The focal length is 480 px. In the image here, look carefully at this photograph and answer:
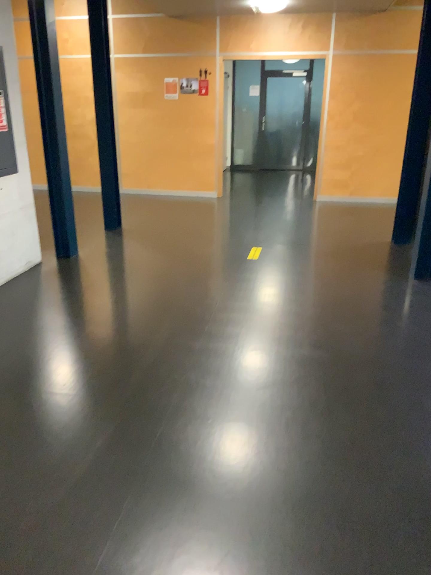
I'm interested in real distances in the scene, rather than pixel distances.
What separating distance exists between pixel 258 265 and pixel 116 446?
2536 millimetres

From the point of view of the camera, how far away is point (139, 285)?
387 centimetres

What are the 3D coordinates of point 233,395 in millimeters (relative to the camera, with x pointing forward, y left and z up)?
(2418, -96, -579)

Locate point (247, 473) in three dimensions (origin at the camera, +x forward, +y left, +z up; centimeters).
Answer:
(190, -13, -77)

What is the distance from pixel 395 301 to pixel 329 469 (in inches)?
75.2

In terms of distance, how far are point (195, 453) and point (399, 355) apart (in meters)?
1.41

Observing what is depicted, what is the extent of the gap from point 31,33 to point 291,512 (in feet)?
13.3

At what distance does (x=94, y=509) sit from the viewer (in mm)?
1717

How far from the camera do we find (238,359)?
2.79 metres

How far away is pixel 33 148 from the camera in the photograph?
13.7 feet

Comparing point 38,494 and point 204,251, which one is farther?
point 204,251

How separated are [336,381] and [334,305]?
1012mm

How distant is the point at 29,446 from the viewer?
203cm

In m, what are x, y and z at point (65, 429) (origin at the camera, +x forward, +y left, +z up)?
(2.15, 0.67, -0.67)

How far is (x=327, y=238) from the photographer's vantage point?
4992 millimetres

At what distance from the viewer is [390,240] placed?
15.5ft

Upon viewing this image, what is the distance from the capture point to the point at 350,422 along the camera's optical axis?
2.23m

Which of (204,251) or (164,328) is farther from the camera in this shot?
(204,251)

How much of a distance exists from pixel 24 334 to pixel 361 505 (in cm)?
227

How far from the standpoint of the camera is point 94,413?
7.42ft

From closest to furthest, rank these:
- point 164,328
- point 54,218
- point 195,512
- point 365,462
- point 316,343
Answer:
point 195,512, point 365,462, point 316,343, point 164,328, point 54,218

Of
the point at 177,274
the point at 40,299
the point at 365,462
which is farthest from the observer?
the point at 177,274
